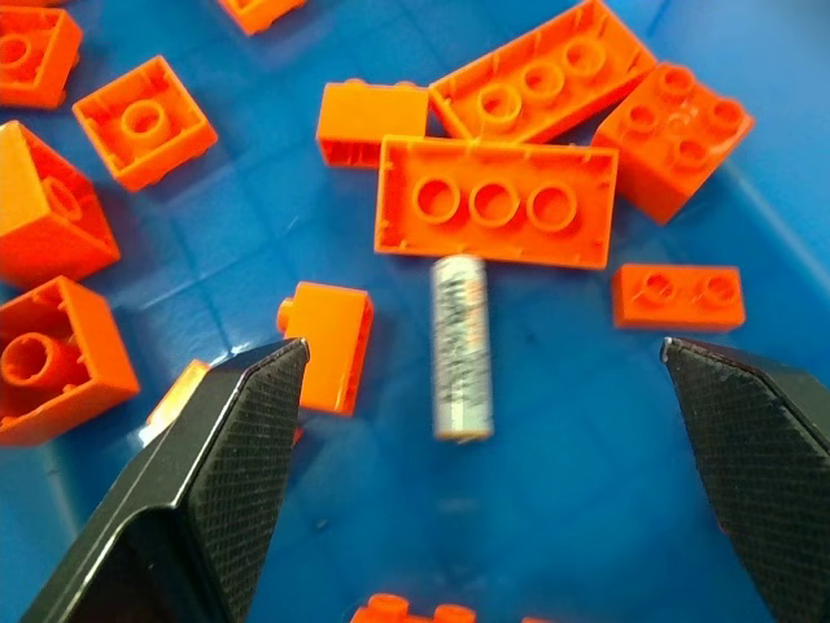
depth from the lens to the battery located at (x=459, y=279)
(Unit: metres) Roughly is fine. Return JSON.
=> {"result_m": 0.13}
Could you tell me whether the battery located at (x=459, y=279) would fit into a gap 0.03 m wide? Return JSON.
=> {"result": true}
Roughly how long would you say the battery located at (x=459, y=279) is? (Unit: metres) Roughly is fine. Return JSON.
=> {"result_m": 0.05}
